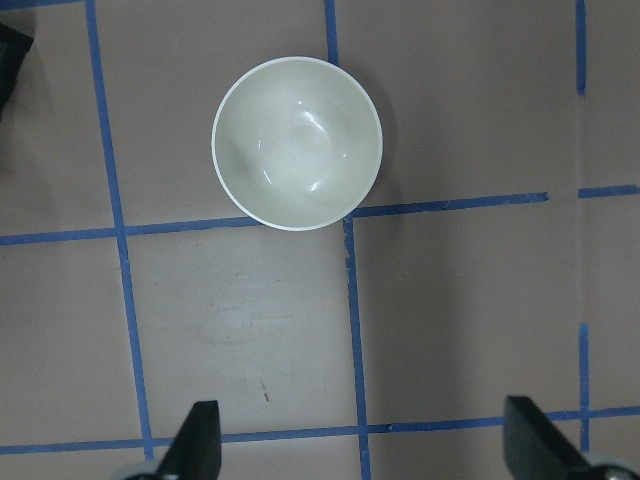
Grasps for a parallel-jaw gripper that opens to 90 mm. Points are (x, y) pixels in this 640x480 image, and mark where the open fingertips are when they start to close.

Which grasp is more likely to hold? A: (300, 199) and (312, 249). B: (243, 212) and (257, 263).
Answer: A

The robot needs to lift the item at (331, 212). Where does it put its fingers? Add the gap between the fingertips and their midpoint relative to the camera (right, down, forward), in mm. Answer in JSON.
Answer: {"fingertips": [[311, 39], [312, 108]], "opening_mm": 62, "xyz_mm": [-10, -157, 434]}

